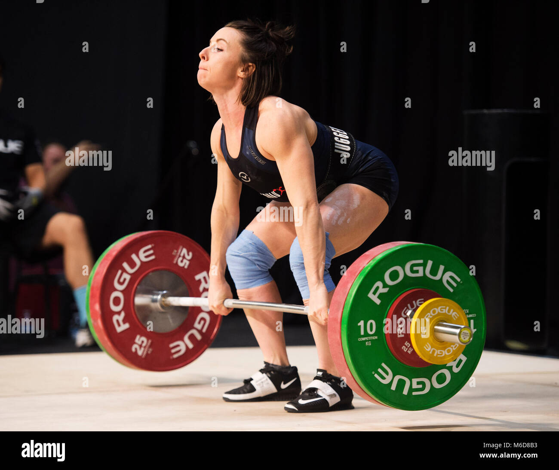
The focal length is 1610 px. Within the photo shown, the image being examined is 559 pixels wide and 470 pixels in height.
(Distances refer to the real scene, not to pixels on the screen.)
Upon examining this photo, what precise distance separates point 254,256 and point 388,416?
2.44 ft

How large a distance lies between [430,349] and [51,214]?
4704mm

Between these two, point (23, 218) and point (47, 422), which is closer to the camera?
point (47, 422)

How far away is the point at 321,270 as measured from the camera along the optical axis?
13.7ft

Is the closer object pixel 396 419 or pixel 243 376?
pixel 396 419

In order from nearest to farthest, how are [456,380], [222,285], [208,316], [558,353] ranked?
[456,380] → [222,285] → [208,316] → [558,353]

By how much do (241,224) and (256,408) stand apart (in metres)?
5.14

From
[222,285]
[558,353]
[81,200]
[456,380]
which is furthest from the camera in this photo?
[81,200]

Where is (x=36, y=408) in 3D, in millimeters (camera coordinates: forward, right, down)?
(4691, -709, 506)

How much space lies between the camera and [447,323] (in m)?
3.87

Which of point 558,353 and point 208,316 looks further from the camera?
point 558,353

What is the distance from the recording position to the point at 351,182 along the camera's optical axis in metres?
4.66

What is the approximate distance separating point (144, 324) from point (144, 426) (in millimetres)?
1377

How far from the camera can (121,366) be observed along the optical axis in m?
6.75

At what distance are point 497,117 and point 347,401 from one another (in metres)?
3.15

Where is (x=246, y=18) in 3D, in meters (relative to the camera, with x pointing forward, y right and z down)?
(9.63, -0.20, -1.30)

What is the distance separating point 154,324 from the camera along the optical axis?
5.49 m

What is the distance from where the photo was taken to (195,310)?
5.66 metres

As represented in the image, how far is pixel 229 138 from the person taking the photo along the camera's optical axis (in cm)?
462

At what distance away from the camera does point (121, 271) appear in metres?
5.44

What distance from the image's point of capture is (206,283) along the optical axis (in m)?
5.80

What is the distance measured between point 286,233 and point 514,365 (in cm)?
210
